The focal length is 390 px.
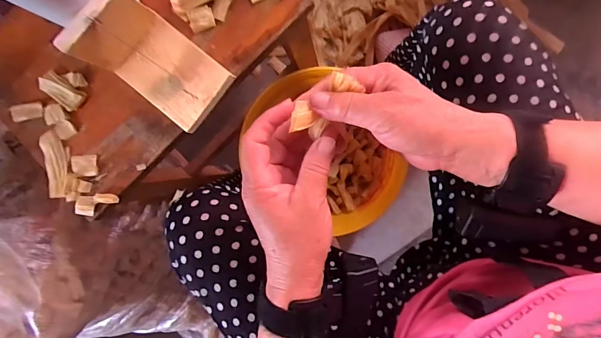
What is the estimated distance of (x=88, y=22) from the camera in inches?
14.18

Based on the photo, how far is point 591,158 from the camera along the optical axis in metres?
0.25

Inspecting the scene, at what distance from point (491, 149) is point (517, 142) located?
18mm

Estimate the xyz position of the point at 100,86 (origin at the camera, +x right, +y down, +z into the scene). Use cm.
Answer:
(-22.2, -9.3, 44.4)

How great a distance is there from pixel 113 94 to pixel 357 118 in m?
0.30

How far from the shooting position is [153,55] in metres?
0.42

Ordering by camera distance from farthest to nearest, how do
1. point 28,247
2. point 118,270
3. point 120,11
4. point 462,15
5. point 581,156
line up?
point 118,270 → point 28,247 → point 120,11 → point 462,15 → point 581,156

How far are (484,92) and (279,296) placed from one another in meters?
0.25

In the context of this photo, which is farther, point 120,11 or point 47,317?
point 47,317

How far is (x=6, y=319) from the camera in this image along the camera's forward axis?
48.4 cm

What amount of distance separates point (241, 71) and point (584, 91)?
2.308ft

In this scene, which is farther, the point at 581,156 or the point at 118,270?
the point at 118,270

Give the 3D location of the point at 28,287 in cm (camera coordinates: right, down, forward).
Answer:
(-31.8, 13.9, 48.1)

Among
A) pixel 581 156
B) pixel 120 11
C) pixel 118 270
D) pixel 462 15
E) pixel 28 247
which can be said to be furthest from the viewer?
pixel 118 270

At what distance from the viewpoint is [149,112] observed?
0.43 m

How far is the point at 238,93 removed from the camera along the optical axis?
2.770 ft

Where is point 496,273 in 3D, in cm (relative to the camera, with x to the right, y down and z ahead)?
(17.7, 9.4, 34.0)

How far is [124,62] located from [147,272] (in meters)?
0.35

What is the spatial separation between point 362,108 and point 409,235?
1.861ft

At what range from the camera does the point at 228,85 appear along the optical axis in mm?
412

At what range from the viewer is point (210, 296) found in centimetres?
38.9

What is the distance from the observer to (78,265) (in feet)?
1.67

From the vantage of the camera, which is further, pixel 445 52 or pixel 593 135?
pixel 445 52
